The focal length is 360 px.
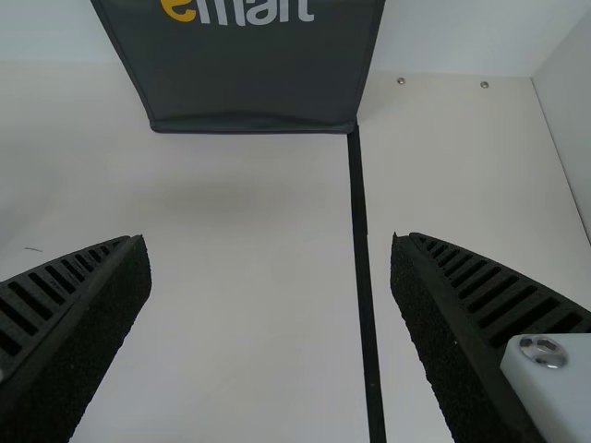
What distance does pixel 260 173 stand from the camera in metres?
0.50

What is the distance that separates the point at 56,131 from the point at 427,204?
533 mm

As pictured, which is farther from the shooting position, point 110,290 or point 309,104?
point 309,104

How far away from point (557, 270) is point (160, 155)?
0.55m

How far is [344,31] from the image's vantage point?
14.97 inches

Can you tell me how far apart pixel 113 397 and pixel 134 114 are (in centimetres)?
38.0

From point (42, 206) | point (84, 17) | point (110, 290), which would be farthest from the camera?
point (84, 17)

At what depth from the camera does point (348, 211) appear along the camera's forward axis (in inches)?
18.98

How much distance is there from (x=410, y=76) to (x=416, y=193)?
0.22 metres

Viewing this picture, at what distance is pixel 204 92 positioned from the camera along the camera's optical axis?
45.6 cm

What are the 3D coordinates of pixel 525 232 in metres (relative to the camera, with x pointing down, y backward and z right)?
(0.015, -0.483, 0.308)

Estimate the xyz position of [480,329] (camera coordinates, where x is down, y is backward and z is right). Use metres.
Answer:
(0.022, -0.075, 0.038)

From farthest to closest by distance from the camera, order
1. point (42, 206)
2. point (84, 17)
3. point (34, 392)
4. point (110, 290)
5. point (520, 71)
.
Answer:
point (520, 71) > point (84, 17) > point (42, 206) > point (110, 290) > point (34, 392)

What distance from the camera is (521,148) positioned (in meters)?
0.54

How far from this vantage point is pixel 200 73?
42.5 centimetres

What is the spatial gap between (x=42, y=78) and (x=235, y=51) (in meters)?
0.37

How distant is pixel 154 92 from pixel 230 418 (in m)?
0.40

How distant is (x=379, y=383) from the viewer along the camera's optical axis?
0.40 meters

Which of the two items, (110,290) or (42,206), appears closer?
(110,290)

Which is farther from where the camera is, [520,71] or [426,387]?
[520,71]

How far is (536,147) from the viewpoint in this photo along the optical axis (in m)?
0.54

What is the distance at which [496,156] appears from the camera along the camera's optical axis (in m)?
0.53

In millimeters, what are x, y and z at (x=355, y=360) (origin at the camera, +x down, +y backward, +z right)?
(156, -404, 67)
